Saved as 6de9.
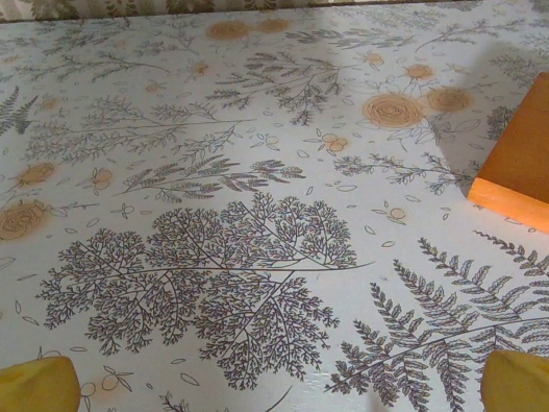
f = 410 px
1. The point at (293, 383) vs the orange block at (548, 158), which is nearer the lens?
That's the point at (293, 383).
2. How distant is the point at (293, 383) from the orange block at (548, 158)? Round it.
I get 18 cm.
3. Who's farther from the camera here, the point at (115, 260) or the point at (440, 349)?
Probably the point at (115, 260).
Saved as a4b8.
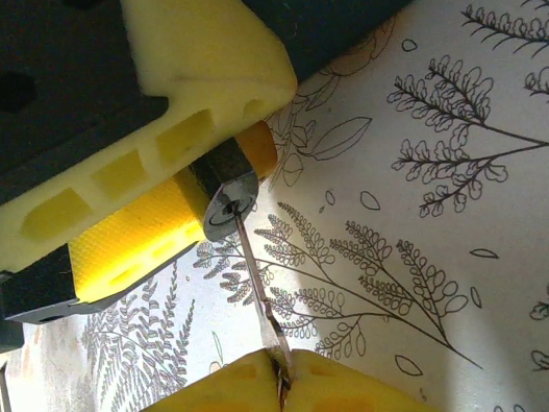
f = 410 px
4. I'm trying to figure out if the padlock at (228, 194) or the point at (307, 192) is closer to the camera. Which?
It's the padlock at (228, 194).
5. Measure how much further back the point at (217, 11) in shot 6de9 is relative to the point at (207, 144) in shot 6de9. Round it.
Depth difference is 15 cm.
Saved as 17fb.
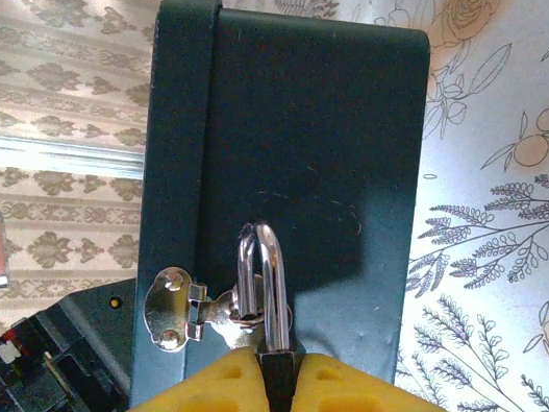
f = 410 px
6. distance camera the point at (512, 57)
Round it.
Roughly 15 cm.
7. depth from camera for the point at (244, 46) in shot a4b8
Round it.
Approximately 7 cm.
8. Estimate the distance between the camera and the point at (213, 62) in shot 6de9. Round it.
34 cm.
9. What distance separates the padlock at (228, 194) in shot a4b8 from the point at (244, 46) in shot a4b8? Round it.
Around 3 cm.
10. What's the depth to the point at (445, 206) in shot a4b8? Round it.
The camera is 8 cm from the point at (445, 206) in shot a4b8.
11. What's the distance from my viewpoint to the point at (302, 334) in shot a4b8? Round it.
Depth: 11 cm.
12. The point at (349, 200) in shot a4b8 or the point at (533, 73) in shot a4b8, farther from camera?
The farther one is the point at (349, 200) in shot a4b8.
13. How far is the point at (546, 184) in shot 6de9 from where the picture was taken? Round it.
Approximately 20 cm.
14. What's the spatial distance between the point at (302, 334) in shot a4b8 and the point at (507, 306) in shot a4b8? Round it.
Looks like 5 cm.
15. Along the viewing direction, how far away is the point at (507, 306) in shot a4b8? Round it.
That's 7 cm.
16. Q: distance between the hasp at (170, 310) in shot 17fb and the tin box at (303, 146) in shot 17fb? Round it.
Around 6 cm, point to point.
